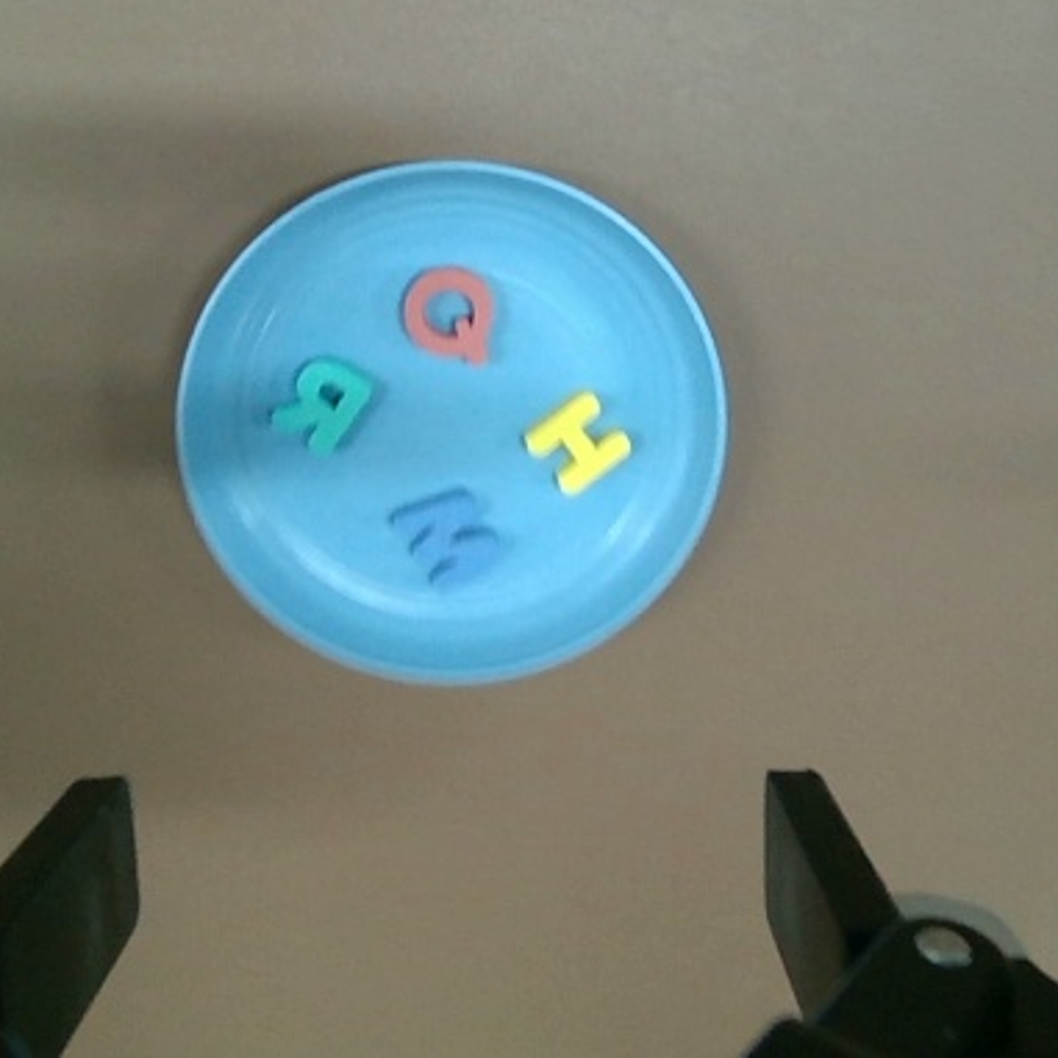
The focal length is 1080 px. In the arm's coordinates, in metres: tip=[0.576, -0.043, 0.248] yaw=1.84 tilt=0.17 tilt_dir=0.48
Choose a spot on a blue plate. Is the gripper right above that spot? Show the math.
Blue plate: at (451, 398)
Spot straight below the gripper: (461, 368)
Gap right in the image ≈ -0.004 m
Gap up in the image ≈ -0.012 m
Image right, in the arm's axes = (cos(yaw), sin(yaw)) = (cos(1.84), sin(1.84)) = (-0.266, 0.964)
Image up, in the arm's axes = (-sin(yaw), cos(yaw)) = (-0.964, -0.266)
Move = gap right × image right + gap up × image up = -0.004 × (-0.266, 0.964) + (-0.012) × (-0.964, -0.266) = (0.013, -0.001) m
Target = tip + move = (0.576, -0.043) + (0.013, -0.001) = (0.589, -0.044) m
Length of the move = √(0.013² + (-0.001)²) = 0.013 m
Lined up (within 0.02 m)? 0.013 < 0.02, so yes
